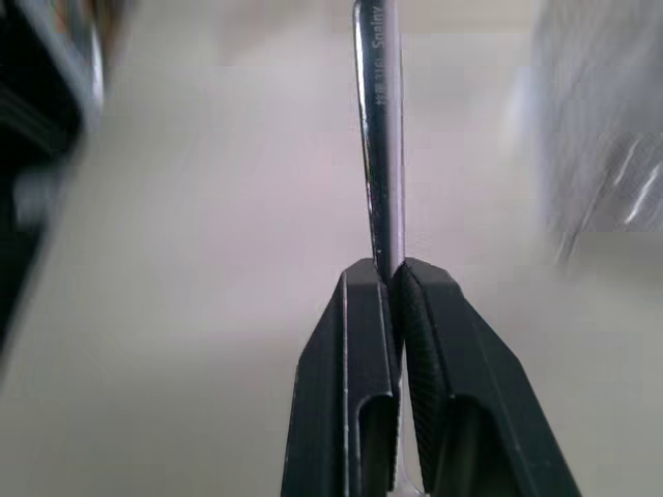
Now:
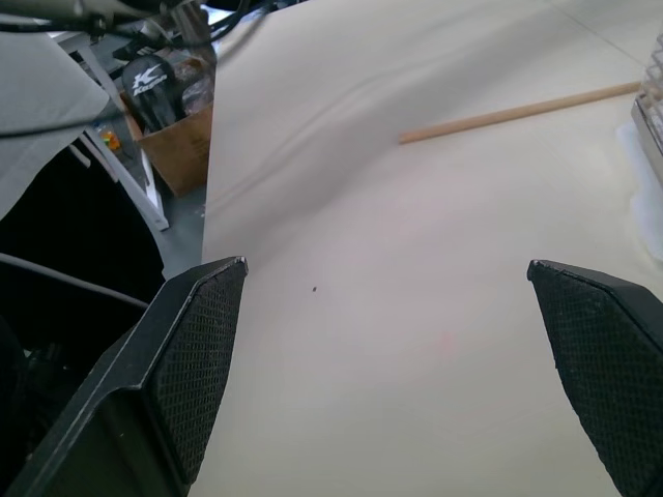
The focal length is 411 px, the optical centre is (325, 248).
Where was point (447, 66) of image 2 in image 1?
out of view
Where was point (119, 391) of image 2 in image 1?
on the gripper
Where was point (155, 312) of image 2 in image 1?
on the gripper
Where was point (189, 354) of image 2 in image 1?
on the gripper
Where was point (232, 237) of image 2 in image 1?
[134, 112]
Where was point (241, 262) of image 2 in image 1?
on the gripper
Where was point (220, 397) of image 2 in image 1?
on the gripper
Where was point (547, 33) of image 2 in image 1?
out of view
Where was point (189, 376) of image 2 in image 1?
on the gripper
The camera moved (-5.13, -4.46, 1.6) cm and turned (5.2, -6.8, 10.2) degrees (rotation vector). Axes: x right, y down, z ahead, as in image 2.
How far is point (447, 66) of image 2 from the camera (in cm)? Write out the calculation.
Same point in image 1: out of view, so can't triangulate
Depth by eye ≈ 41.3 cm
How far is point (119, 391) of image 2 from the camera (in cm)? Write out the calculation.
Same point in image 1: it moves with the camera, so can't triangulate
Depth by eye ≈ 5.5 cm
